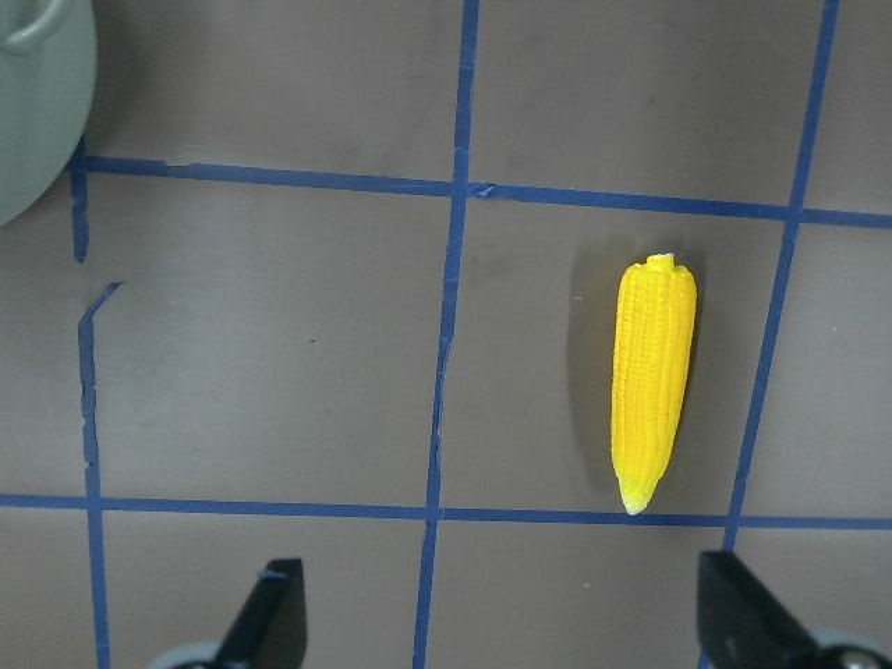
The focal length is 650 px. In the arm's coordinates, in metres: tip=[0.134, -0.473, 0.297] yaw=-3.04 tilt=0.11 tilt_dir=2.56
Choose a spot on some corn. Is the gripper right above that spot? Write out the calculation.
Corn: pixel (658, 291)
Going straight down, the gripper lands at: (431, 344)
Gap right in the image: about 0.144 m
Gap up in the image: about 0.037 m
Image right, in the arm's axes = (cos(yaw), sin(yaw)) = (cos(-3.04), sin(-3.04)) = (-0.995, -0.101)
Image up, in the arm's axes = (-sin(yaw), cos(yaw)) = (0.101, -0.995)
Move = gap right * image right + gap up * image up = 0.144 * (-0.995, -0.101) + 0.037 * (0.101, -0.995) = (-0.140, -0.051) m
New position = tip + move = (0.134, -0.473) + (-0.140, -0.051) = (-0.006, -0.524) m
Distance to move = sqrt((-0.140)^2 + (-0.051)^2) = 0.149 m
Lined up (within 0.02 m)? 0.149 >= 0.02, so no
